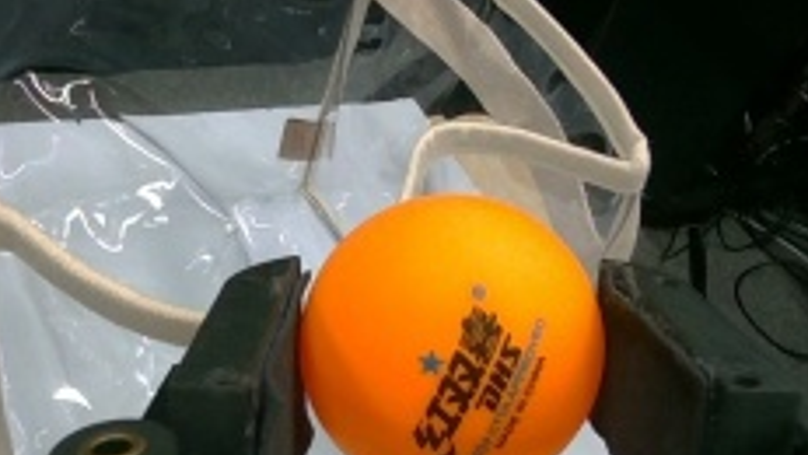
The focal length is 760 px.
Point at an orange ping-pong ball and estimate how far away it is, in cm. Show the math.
Location: (452, 341)
Edges: (302, 344), (603, 344)
Apparent span = 603 − 302 = 301 px
Physical span ≈ 3.6 cm
Distance = focal length × physical span / apparent span = 760 × 3.6 / 301 = 9.1 cm
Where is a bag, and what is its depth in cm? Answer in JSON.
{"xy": [47, 155], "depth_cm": 40.6}
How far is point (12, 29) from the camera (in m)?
0.35
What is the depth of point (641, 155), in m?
0.22
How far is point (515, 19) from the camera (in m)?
0.27
